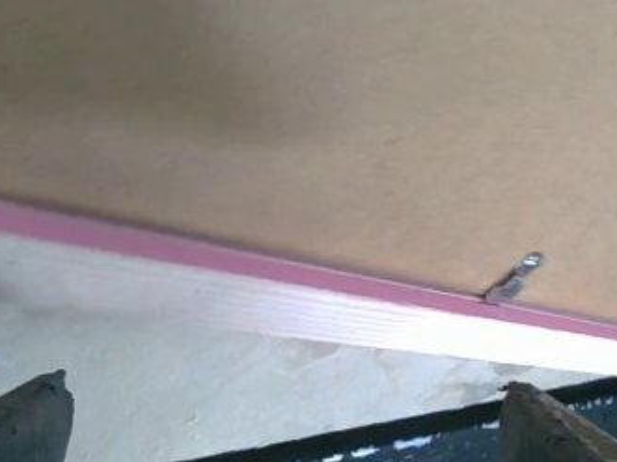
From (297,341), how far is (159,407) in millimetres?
41

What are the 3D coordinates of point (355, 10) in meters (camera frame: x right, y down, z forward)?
(0.009, -0.043, 0.157)

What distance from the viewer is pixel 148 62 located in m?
0.145

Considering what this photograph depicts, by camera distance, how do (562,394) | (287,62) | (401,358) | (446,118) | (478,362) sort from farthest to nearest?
(562,394), (478,362), (401,358), (446,118), (287,62)

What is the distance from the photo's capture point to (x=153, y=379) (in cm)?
20.7

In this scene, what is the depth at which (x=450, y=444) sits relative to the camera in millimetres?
313

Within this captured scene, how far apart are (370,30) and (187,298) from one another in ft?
0.232

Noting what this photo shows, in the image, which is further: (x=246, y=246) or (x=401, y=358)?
(x=401, y=358)

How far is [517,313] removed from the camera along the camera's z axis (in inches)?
9.85

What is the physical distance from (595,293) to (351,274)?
0.110m

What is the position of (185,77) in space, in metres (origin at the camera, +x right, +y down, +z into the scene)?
(-0.023, -0.028, 0.150)

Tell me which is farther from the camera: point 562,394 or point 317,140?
point 562,394

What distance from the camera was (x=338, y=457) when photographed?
281mm

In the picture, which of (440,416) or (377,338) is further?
(440,416)

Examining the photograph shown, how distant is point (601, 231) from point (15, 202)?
17.5cm

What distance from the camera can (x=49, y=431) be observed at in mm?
133

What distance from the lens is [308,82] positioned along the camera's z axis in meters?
0.163

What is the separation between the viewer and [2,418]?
0.380ft

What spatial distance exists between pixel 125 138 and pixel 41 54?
0.076ft

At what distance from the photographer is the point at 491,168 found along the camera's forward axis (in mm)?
204

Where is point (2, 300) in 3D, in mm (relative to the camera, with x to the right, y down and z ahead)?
(-63, 15, 166)

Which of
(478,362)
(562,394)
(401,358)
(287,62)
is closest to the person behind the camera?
(287,62)

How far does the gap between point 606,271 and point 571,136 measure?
7.2 centimetres
